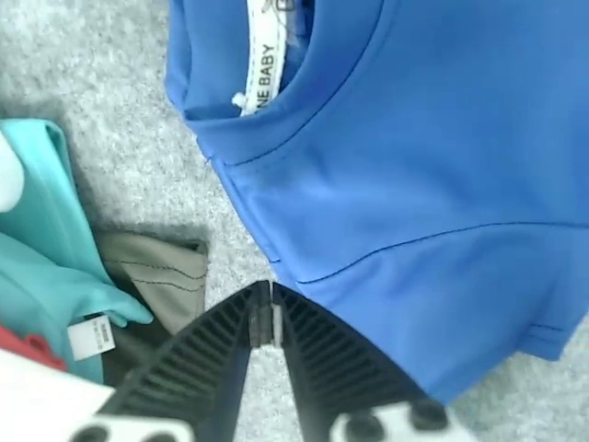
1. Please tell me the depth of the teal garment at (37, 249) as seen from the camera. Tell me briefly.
The camera is 15.6 cm from the teal garment at (37, 249).
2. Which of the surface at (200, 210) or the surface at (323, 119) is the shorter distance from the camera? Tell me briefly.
The surface at (323, 119) is closest.
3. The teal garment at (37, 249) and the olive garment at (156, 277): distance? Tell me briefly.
Approximately 4.4 cm.
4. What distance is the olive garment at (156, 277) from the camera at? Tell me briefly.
Somewhere near 16.6 cm.
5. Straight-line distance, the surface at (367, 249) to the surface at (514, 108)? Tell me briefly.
Approximately 7.4 cm.
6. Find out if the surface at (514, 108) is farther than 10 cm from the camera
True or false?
true
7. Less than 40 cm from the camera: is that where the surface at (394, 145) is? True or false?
true
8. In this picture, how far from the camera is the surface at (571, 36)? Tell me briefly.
Somewhere near 14.1 cm.
